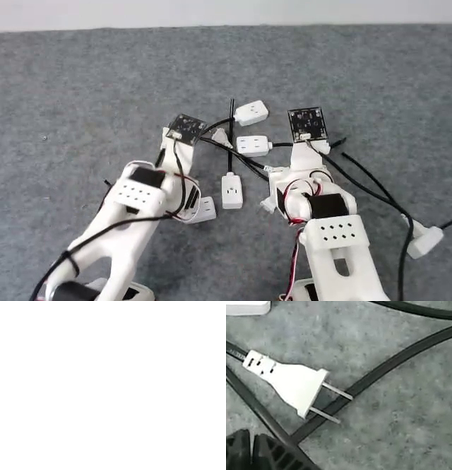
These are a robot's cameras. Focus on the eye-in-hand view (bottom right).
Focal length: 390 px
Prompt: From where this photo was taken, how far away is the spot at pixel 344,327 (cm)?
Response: 19.8

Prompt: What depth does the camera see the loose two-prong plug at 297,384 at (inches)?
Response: 7.1

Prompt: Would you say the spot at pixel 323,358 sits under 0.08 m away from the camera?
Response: no

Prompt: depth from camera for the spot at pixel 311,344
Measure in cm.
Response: 19.4

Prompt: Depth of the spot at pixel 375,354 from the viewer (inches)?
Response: 7.8

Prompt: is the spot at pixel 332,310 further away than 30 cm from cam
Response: no

